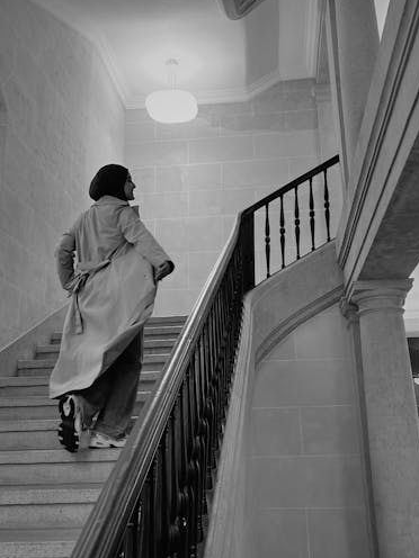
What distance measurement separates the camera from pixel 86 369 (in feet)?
10.0

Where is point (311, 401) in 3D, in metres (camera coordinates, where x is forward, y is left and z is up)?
(5.47, -0.90, -1.08)

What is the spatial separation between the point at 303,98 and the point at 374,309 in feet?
15.4

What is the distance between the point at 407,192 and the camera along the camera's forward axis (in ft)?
10.8

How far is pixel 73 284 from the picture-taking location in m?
3.41

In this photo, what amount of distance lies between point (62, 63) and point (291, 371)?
3.96 m

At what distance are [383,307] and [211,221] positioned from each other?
12.7 feet

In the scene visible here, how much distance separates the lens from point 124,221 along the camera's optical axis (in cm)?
337

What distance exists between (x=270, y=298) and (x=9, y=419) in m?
2.47

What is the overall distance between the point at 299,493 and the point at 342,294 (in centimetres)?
176

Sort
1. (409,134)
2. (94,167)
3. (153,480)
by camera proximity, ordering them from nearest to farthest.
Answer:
1. (153,480)
2. (409,134)
3. (94,167)

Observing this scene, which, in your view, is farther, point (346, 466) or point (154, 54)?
point (154, 54)

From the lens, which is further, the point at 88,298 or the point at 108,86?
the point at 108,86

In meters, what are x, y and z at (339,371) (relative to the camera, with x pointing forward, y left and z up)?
(5.52, -1.16, -0.83)

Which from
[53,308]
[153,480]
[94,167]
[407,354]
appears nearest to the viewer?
[153,480]

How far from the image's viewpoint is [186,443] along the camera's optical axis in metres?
2.26

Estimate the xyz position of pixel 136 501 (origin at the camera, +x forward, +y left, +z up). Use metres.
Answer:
(1.41, 0.17, -0.51)

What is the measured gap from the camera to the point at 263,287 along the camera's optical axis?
5500mm

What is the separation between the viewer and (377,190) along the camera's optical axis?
365 cm

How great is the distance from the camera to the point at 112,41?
745cm

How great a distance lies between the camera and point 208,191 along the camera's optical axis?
8.37 meters

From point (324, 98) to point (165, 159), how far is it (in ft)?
7.63

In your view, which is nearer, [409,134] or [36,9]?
[409,134]
